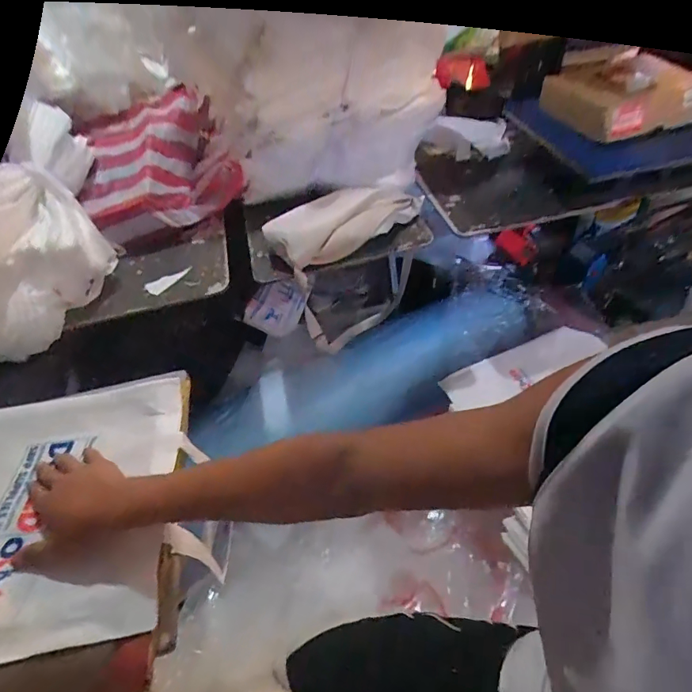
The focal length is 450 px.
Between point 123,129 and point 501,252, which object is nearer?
point 123,129

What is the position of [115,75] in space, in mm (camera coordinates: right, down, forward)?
(-557, -652, 1077)

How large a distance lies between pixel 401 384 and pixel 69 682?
1.01 m

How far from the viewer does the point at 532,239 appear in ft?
4.67

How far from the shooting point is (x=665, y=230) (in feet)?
5.72

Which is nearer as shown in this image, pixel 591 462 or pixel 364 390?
pixel 591 462

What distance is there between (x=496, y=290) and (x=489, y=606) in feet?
2.91

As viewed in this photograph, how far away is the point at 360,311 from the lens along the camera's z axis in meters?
1.60

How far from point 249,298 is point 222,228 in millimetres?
214

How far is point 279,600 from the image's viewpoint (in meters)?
1.11

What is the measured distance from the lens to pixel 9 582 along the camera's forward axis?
47.9cm

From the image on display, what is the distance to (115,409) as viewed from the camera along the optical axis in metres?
0.62

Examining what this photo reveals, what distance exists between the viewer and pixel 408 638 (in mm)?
581

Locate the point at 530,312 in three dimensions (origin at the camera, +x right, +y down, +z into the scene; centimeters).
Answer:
(58.9, -10.8, 142.7)

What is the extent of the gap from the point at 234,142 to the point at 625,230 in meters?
1.46

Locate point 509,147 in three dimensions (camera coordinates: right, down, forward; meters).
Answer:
(0.462, -0.560, 1.261)

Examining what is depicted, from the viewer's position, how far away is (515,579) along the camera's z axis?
1.11 m

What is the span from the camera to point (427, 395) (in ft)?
4.40

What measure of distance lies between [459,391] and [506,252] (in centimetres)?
64.1

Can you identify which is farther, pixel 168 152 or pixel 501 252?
pixel 501 252

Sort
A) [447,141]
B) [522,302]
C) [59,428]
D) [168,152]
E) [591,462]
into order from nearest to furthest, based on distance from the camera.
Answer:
[591,462] < [59,428] < [168,152] < [447,141] < [522,302]

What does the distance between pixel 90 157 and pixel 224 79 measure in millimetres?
372

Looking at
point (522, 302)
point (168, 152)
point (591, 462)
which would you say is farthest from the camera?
point (522, 302)
